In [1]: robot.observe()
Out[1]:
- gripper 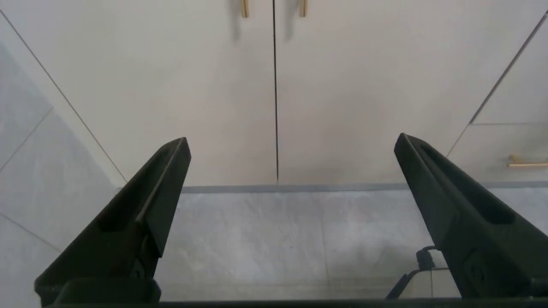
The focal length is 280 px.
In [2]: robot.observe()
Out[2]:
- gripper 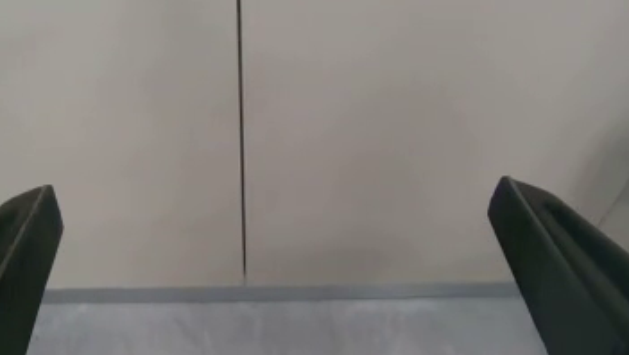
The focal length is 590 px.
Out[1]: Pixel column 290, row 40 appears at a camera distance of 17 inches.
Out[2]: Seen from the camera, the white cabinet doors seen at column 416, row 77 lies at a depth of 20 inches.
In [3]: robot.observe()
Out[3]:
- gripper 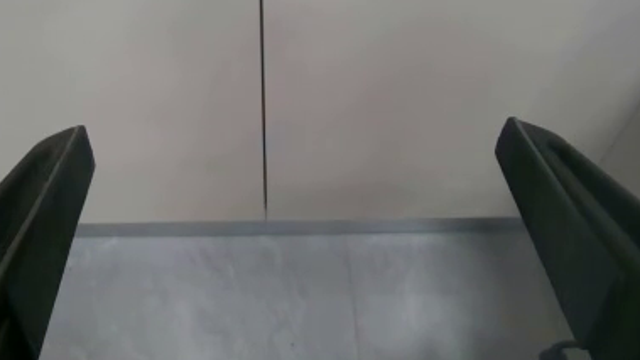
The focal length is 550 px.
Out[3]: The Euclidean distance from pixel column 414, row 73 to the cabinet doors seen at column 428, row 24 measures 2 inches.
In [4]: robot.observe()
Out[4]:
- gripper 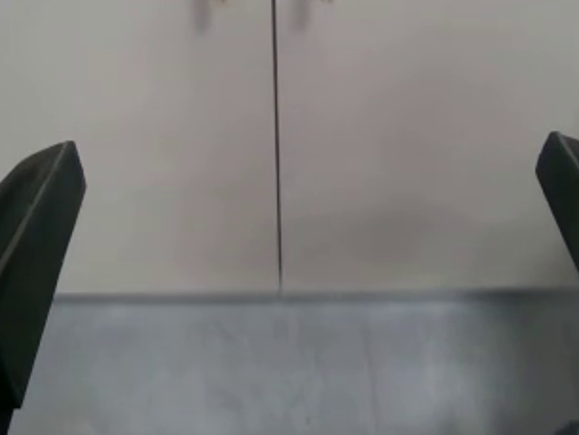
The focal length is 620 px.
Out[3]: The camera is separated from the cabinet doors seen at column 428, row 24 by 20 inches.
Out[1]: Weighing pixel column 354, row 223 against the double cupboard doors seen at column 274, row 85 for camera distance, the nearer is the double cupboard doors seen at column 274, row 85.
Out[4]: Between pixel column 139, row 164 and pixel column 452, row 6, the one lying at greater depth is pixel column 139, row 164.
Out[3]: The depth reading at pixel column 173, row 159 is 23 inches.
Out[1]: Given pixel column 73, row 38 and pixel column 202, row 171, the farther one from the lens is pixel column 202, row 171.
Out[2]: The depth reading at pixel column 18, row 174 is 21 inches.
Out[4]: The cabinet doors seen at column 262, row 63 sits 20 inches from the camera.
